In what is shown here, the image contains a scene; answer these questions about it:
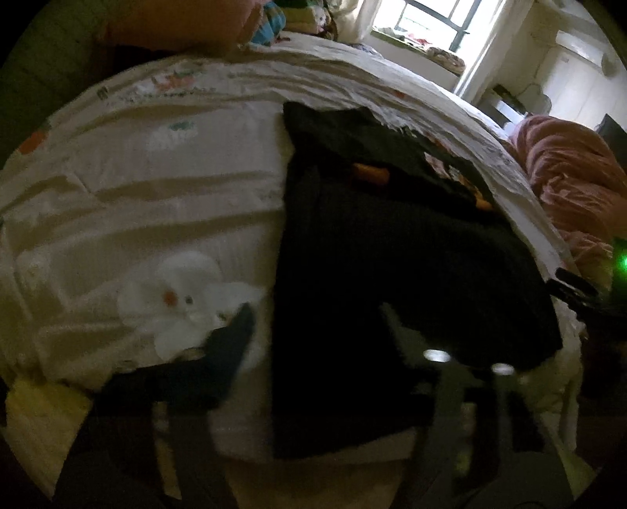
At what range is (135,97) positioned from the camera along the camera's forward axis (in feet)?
0.912

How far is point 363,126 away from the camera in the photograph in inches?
14.16

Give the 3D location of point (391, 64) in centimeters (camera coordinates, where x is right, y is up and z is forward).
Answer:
(50.7, 120.7, 117.1)

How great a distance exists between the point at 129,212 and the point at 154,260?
0.058m

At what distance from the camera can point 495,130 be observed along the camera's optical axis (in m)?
1.030

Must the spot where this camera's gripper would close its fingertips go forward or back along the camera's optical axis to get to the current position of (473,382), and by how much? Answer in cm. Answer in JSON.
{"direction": "back", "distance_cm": 7.1}

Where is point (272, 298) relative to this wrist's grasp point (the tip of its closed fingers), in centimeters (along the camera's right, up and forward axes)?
(-2.7, 0.3, 2.4)

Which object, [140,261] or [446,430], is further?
[140,261]

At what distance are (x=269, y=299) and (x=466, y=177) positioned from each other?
42.1cm

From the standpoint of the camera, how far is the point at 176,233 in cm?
15.3

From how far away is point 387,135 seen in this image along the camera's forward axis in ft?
1.180

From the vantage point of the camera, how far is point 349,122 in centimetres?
35.6

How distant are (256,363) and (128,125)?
34.1cm

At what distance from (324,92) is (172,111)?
0.316 meters

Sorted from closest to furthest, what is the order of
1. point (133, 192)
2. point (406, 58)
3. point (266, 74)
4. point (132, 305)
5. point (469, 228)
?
point (132, 305) → point (133, 192) → point (469, 228) → point (266, 74) → point (406, 58)

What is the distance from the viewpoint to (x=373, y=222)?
0.199m

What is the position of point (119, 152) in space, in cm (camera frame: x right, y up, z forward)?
(-22.7, 11.3, 19.6)

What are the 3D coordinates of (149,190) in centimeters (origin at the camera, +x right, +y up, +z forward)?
(-14.1, 5.1, 16.9)

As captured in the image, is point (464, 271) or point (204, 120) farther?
point (204, 120)

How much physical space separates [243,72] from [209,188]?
397 mm

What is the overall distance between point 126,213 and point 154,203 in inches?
1.06

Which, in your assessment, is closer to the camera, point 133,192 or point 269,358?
point 269,358

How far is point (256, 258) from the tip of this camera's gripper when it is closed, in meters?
0.061

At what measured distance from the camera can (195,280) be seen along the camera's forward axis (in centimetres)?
14.0

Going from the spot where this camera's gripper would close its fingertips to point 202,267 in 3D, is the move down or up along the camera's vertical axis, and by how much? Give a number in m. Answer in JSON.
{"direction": "up", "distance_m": 0.023}

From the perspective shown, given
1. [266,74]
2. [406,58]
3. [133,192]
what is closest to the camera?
[133,192]

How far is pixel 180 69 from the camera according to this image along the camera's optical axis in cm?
36.2
